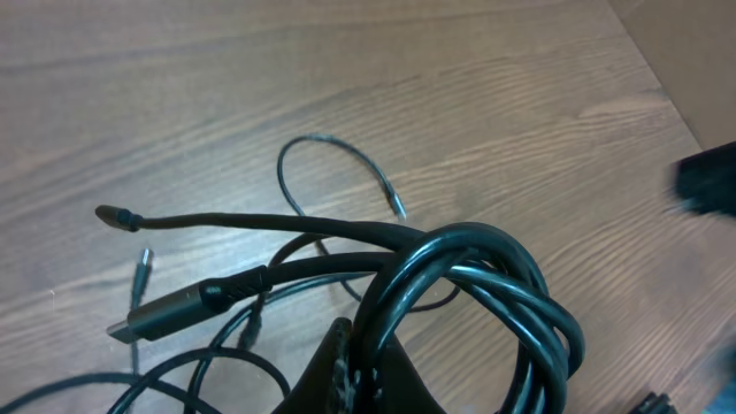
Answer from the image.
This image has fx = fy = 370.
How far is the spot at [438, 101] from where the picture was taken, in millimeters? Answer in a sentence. From the viewpoint of this photo, the spot at [438, 101] is 494 mm away.
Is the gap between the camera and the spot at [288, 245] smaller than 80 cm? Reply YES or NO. YES.
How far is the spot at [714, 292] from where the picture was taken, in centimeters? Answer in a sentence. From the viewpoint of this photo, the spot at [714, 292] is 55.7 cm away.
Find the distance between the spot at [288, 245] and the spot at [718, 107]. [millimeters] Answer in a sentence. In the real scene, the spot at [288, 245] and the spot at [718, 107] are separated by 752 mm, point to point.
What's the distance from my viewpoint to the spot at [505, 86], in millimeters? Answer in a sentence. Along the camera's viewing axis, the spot at [505, 86] is 545 mm out.
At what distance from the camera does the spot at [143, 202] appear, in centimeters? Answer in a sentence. In this image, the depth of the spot at [143, 202] is roughly 33.9 cm.
